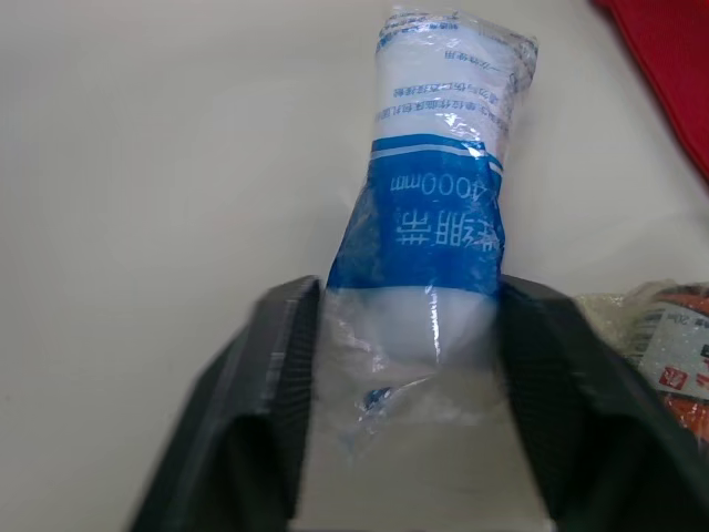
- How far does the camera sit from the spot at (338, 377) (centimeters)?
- 9.1 cm
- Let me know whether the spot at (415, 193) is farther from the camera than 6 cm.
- Yep
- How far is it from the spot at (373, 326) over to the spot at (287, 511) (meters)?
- 0.037 m
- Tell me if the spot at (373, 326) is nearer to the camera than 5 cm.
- Nope
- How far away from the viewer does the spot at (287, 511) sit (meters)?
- 0.069 m
